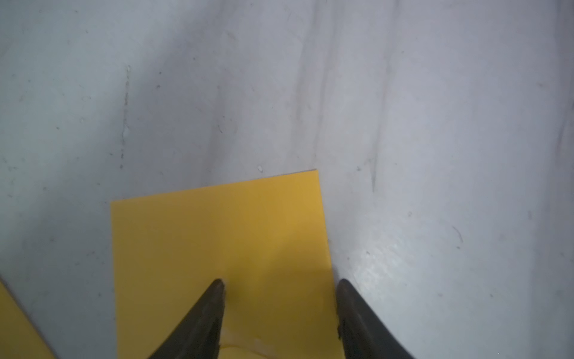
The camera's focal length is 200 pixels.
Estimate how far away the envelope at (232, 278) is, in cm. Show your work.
True size ≈ 11.1 cm
Endpoints: (115, 295), (331, 264)
Size in the image = √((331 - 115)² + (295 - 264)²) = 218 px
Depth = focal length · true size / size in the image = 200 · 11.1 / 218 = 10.2 cm
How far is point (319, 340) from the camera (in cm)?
9.6
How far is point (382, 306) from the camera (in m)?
0.096
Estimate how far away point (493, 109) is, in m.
0.101
